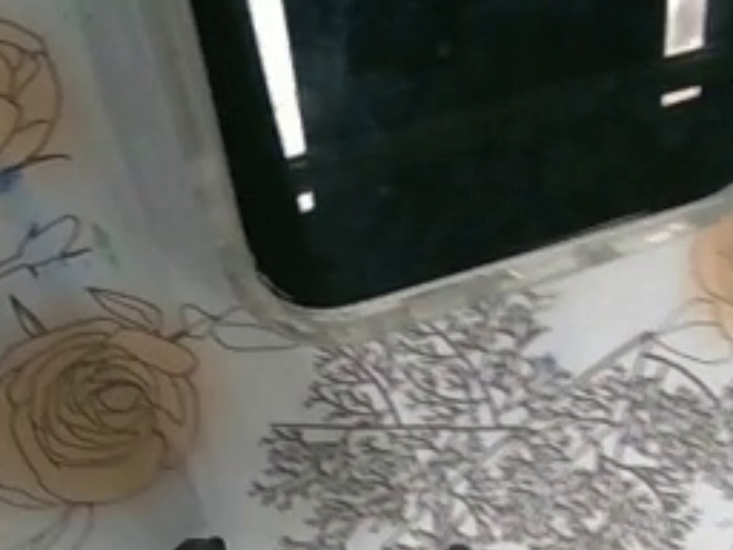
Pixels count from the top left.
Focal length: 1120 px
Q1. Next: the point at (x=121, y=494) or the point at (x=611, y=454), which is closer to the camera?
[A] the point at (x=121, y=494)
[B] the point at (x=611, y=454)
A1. [A]

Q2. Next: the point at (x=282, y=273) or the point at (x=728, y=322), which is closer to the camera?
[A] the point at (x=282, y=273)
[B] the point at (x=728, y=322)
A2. [A]

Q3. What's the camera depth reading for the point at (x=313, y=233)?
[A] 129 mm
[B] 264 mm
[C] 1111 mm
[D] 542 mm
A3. [A]

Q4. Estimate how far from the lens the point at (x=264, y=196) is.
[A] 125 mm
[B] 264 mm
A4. [A]

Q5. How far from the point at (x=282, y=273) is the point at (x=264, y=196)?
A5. 10 mm

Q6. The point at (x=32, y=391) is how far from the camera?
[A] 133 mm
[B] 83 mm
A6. [A]

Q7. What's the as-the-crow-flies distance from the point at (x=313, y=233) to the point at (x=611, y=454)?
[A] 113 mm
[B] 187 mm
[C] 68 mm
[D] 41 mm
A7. [C]

